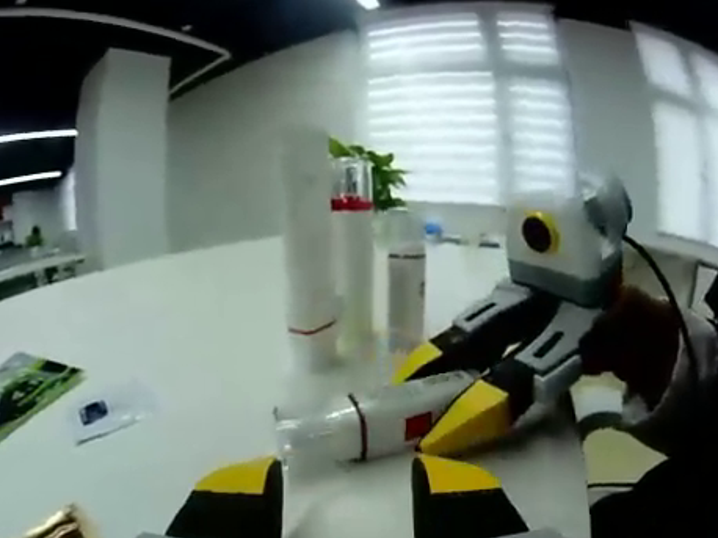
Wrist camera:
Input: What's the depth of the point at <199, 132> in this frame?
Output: Depth: 325.2cm.
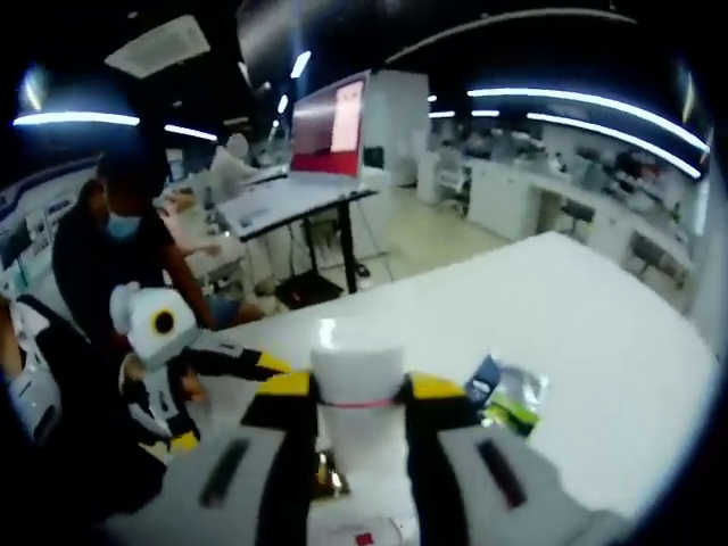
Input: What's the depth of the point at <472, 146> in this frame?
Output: Depth: 371.2cm.
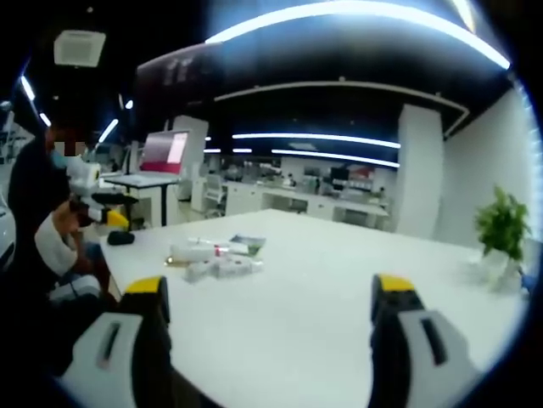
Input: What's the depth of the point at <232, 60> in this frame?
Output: Depth: 214.8cm.
